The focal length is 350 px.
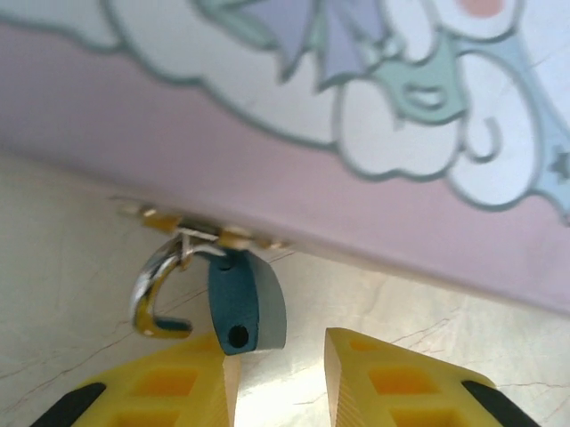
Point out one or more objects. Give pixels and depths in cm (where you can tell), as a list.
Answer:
- pale blue cartoon tin (383, 178): 4.2 cm
- small brass-coloured latch (223, 235)
- padlock (247, 298): 7.5 cm

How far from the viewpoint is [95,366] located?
93 mm

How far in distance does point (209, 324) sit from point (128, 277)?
27 mm

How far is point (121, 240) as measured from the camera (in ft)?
0.318

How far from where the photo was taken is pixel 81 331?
0.092 m

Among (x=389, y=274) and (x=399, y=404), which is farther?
(x=389, y=274)

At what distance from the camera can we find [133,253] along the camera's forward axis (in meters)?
0.098

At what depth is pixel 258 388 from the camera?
111 mm

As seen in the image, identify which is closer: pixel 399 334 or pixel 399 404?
pixel 399 404

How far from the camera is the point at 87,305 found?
0.093m

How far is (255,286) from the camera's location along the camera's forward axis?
0.075 m

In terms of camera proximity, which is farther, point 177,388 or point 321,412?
point 321,412

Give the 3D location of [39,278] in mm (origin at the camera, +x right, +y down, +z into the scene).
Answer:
(-62, 17, 89)

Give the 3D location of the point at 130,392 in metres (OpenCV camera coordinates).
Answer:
(-0.026, 0.031, 0.061)

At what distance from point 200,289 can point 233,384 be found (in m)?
0.032

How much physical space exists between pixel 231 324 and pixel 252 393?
4.9 centimetres

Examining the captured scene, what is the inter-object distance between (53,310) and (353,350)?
76mm

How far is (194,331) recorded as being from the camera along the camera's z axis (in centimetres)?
10.4
